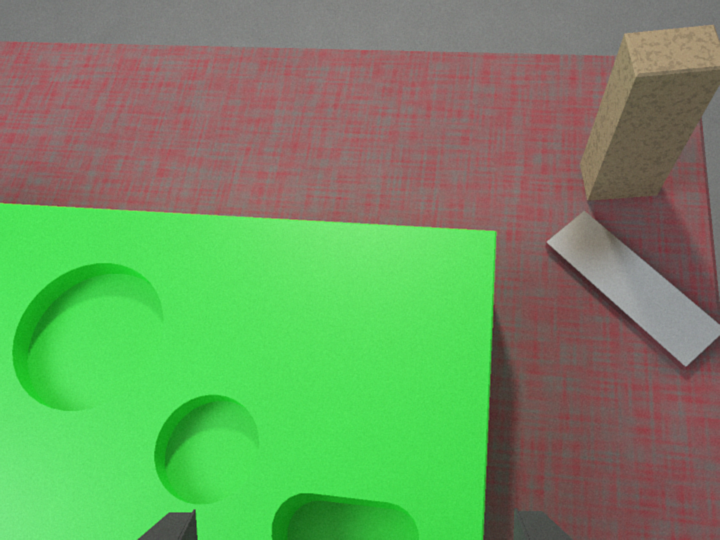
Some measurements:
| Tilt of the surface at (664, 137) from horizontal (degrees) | 90 |
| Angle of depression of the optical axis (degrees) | 64 |
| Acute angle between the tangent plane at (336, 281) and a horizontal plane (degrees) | 0 |
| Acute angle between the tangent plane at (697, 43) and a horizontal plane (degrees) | 0 |
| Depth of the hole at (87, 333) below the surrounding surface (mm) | 9 |
